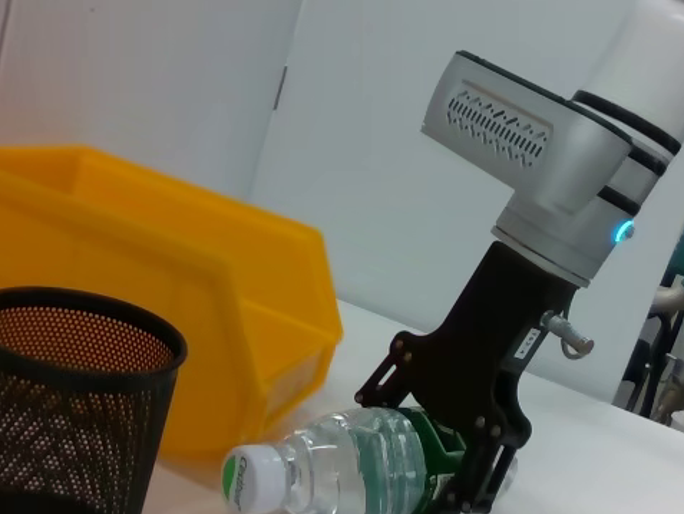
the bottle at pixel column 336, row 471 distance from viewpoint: 42.2 cm
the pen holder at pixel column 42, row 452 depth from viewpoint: 31.0 cm
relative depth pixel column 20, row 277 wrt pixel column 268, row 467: 7.4 cm
